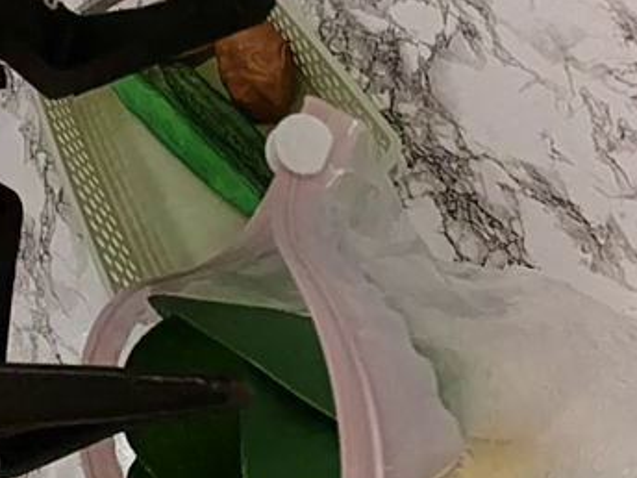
Out of pixel <100, 78> and pixel <52, 149>, which one is the farther away? Answer in a sentence.
It would be pixel <52, 149>.

I want to know how far pixel <195, 197> is from the camera. Round it. Tell me briefly.
50 centimetres or so.

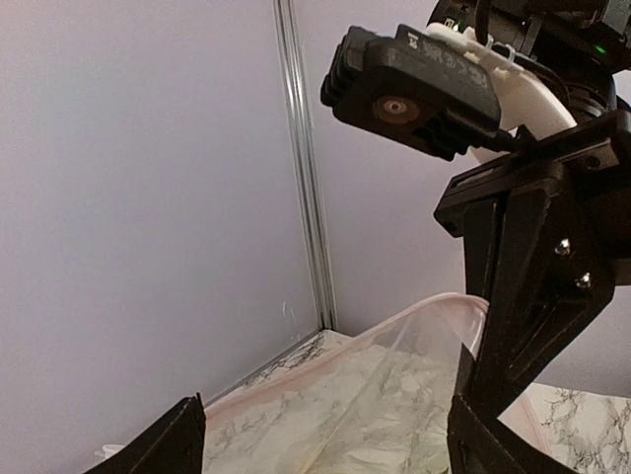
Out of pixel <567, 268> and pixel <187, 368>, which one is the farther away? Answer in a sentence.
It would be pixel <187, 368>.

I want to know how far pixel <61, 164> is from the camera. Round it. Tell me briefly.
35 centimetres or so.

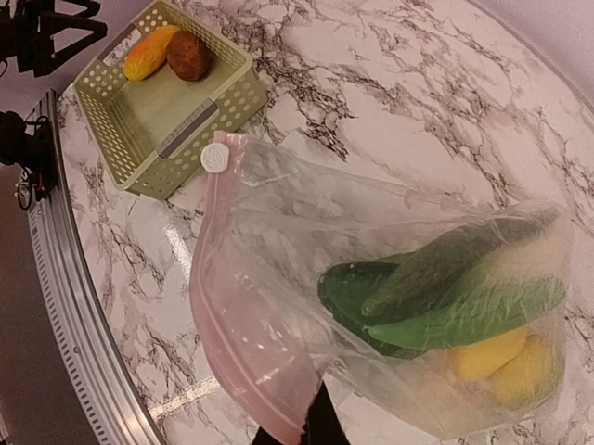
Out of pixel <462, 173> and pixel <334, 137>, which one is the farther away? Answer in a sentence.
It would be pixel <334, 137>.

I want to know how far pixel <410, 110> is from the camera. Round it. Tell me briefly.
34 centimetres or so.

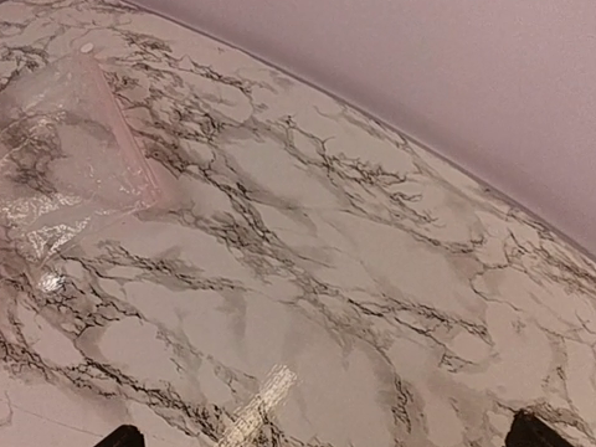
Out of pixel <209, 242> and pixel <262, 383>, which one is the farther away? Answer in a sentence.
It would be pixel <209, 242>.

I want to know how far pixel <193, 174> is from the camera. Round it. Tell me briefly.
40 centimetres or so.

